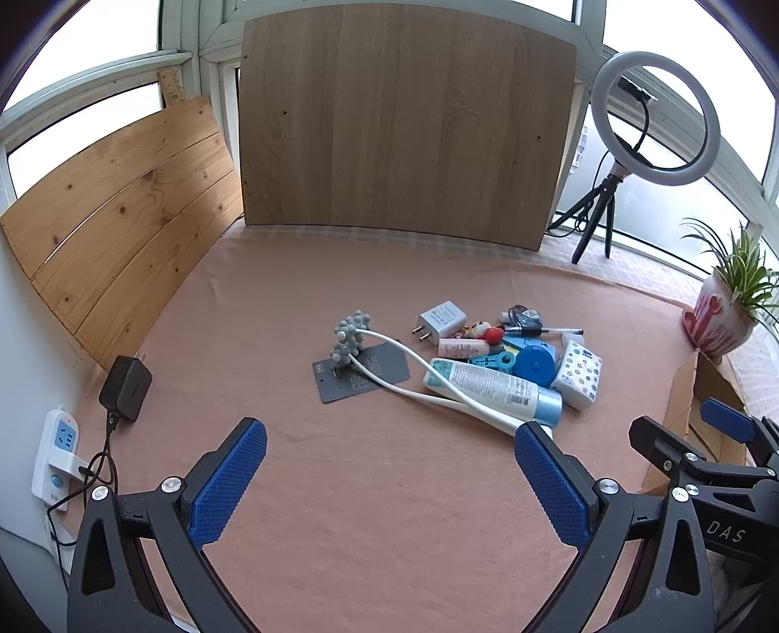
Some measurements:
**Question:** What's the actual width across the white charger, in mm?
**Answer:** 53mm

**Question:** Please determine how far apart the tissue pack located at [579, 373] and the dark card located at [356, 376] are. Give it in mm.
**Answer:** 245mm

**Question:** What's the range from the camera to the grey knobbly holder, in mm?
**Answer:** 280mm

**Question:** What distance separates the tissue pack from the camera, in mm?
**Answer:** 284mm

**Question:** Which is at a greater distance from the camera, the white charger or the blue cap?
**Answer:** the white charger

